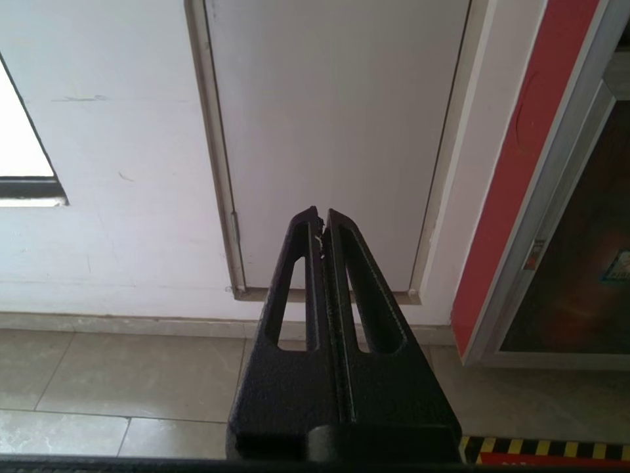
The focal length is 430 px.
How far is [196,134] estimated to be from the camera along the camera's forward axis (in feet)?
3.218

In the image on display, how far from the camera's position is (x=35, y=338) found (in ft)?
4.736

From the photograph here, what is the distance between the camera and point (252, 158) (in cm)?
105.3

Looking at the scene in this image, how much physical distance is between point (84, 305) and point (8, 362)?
1.038 feet

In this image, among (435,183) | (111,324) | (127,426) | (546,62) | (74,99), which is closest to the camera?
(546,62)

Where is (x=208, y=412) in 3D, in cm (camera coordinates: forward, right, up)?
(124.3, -31.4, -51.6)

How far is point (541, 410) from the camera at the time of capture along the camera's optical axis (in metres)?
1.274

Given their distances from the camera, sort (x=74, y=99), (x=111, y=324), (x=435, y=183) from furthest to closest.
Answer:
1. (x=111, y=324)
2. (x=435, y=183)
3. (x=74, y=99)

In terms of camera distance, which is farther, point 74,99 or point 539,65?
point 74,99

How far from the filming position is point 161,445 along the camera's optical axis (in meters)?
1.174

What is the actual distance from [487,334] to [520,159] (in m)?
0.453

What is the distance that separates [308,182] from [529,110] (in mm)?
497

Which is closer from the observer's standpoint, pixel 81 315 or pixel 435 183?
pixel 435 183

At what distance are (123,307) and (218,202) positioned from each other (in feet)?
1.914

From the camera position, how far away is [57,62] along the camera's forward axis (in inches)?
34.78

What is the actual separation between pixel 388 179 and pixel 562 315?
524 millimetres

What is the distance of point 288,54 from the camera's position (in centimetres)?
89.2

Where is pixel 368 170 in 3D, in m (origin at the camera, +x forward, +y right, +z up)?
(1.065, 0.128, 0.160)

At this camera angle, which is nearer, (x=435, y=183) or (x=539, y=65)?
(x=539, y=65)

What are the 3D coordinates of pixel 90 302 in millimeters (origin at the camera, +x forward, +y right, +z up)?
(1391, -749, -220)

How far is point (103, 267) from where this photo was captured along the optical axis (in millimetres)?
1279

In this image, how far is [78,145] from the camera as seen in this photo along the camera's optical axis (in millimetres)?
1010

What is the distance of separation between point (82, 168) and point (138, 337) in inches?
25.53
